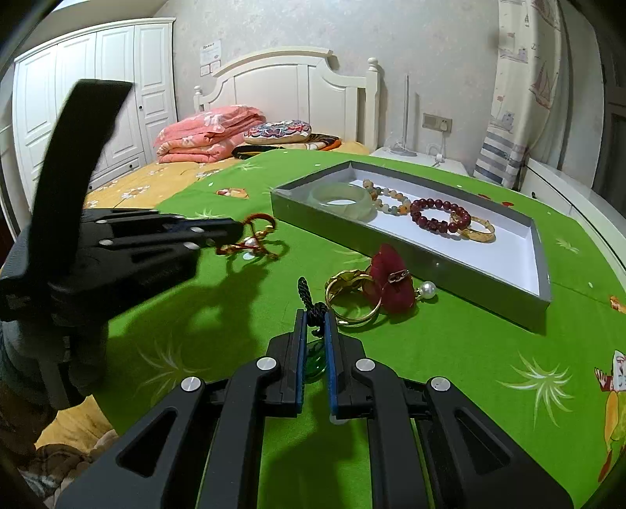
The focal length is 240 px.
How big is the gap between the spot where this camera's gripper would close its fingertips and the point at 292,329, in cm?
3.6

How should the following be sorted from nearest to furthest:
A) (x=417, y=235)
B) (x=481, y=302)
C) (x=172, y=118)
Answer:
1. (x=481, y=302)
2. (x=417, y=235)
3. (x=172, y=118)

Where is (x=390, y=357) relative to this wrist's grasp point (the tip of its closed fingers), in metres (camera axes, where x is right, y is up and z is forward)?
(0.046, -0.025, 0.009)

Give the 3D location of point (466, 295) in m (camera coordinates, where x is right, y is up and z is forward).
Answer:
(0.121, -0.029, 0.165)

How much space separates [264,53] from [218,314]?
177.2cm

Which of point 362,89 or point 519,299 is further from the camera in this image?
point 362,89

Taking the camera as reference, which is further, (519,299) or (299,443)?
(519,299)

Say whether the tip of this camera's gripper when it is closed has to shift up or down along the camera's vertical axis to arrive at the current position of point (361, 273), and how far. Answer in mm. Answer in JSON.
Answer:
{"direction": "up", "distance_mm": 26}

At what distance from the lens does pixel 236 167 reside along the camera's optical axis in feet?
1.525

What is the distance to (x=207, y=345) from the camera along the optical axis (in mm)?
147

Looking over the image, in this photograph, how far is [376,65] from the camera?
1021mm

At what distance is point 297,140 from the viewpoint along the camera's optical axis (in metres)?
1.124

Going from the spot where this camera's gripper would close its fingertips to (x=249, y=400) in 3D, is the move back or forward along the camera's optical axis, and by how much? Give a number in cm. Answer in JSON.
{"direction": "back", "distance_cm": 7.3}

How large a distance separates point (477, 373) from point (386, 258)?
0.103 m

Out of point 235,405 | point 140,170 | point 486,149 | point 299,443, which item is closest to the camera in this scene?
point 235,405

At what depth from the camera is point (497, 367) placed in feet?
0.387

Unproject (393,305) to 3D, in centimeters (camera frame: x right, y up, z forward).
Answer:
(5.3, -3.2, 15.6)

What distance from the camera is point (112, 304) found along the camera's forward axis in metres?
0.075

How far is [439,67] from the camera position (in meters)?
0.889

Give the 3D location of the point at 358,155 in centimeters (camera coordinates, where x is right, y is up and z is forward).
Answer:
(10.0, 23.4, 50.9)

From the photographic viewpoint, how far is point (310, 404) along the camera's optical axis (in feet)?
0.383

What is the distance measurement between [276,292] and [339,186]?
7.06 inches

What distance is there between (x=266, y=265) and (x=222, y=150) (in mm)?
1306

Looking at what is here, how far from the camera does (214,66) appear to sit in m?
1.425

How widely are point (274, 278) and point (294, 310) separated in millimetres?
40

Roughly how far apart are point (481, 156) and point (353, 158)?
0.850m

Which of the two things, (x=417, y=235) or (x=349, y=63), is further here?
(x=349, y=63)
